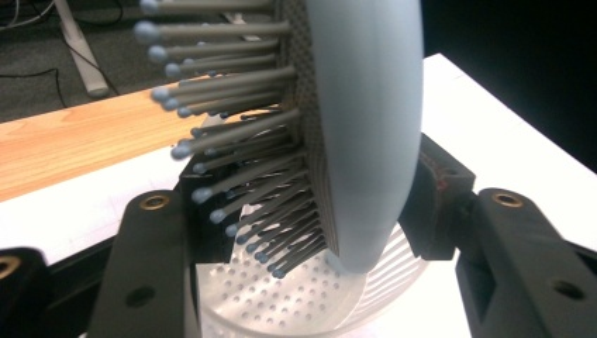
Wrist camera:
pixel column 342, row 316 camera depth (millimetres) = 211
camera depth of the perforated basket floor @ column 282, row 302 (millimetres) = 205
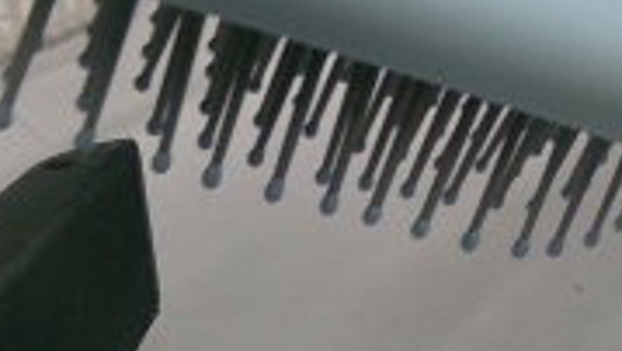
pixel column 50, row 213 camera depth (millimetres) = 86
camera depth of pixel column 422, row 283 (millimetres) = 195
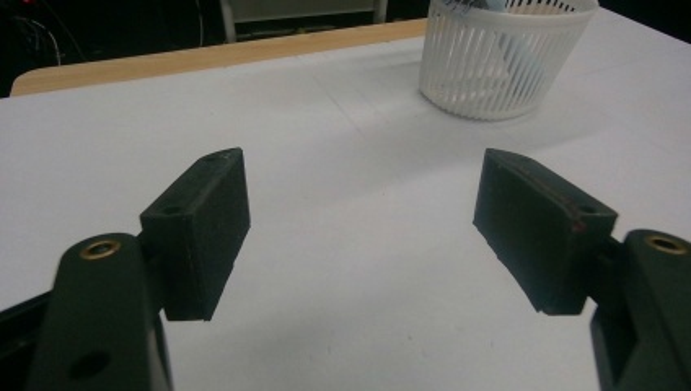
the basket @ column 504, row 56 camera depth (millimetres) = 277
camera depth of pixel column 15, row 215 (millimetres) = 221
